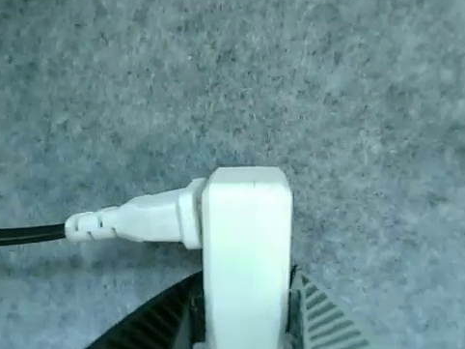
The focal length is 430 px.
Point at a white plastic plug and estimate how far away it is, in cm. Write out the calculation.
Position in the image: (247, 202)
Edge pixels: (204, 271), (289, 271)
Span in the image = 289 - 204 = 85 px
Physical span ≈ 2.2 cm
Distance = focal length × physical span / span in the image = 430 × 2.2 / 85 = 11.1 cm
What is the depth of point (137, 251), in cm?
14.8
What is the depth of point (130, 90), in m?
0.143
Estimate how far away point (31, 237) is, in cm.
14.2
